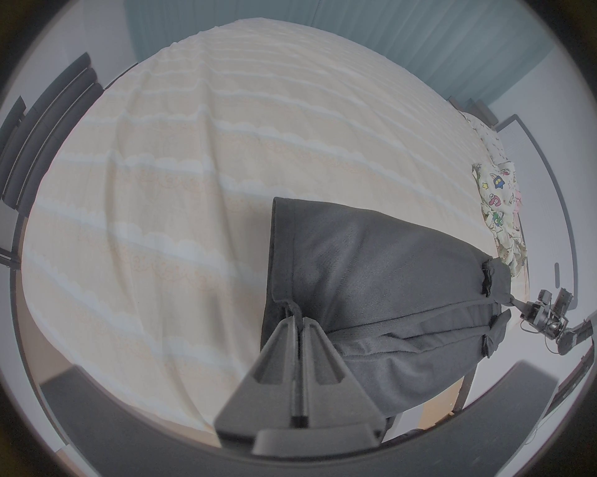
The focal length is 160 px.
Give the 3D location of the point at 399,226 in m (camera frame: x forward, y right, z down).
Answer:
(0.160, 0.113, -0.013)

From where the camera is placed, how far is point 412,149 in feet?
0.748

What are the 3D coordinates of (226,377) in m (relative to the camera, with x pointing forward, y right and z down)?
(0.097, -0.056, 0.110)

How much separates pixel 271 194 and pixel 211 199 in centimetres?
5.3

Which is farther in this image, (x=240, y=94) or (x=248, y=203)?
(x=240, y=94)

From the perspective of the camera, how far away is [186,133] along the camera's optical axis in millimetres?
135

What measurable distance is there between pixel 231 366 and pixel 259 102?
0.946ft

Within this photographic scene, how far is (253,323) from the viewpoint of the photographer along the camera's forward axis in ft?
0.368

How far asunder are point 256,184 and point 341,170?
0.096m

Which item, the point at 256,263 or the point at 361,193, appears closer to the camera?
the point at 256,263

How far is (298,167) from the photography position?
15.7cm

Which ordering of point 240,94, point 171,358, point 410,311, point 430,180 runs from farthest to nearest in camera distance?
point 430,180 → point 240,94 → point 410,311 → point 171,358

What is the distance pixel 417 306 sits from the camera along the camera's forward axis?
143 millimetres

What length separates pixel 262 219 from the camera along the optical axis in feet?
0.445

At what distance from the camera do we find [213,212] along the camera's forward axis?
12.4 cm

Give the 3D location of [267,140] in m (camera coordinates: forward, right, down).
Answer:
(0.157, -0.032, -0.107)

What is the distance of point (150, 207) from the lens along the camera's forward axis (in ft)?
0.361

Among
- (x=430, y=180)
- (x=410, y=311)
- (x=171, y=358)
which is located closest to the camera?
(x=171, y=358)

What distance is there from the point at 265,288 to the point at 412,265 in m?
0.155

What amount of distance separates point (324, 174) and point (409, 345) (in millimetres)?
206

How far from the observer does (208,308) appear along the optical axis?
10.7 centimetres

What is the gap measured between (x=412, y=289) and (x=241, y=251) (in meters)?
0.176

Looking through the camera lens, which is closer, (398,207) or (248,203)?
(248,203)
